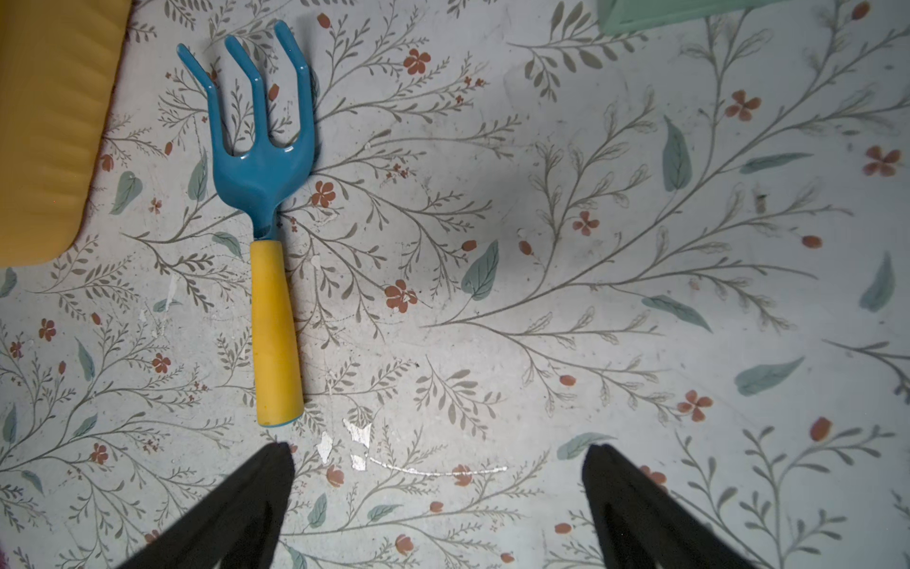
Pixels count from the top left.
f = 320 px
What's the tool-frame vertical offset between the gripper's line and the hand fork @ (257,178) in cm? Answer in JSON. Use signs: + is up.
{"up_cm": 5.1}
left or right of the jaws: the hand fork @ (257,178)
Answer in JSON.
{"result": "left"}
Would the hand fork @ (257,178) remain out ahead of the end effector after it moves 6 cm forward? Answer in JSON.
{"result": true}
